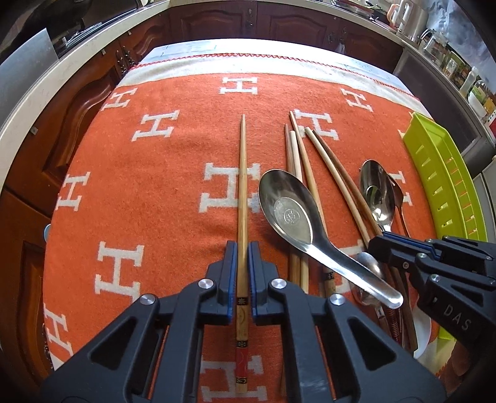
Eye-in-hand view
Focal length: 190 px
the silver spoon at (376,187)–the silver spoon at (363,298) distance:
9.5 centimetres
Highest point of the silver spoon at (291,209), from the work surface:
3.3 centimetres
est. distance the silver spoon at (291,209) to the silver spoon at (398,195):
11.3 centimetres
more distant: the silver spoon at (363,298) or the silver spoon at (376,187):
the silver spoon at (376,187)
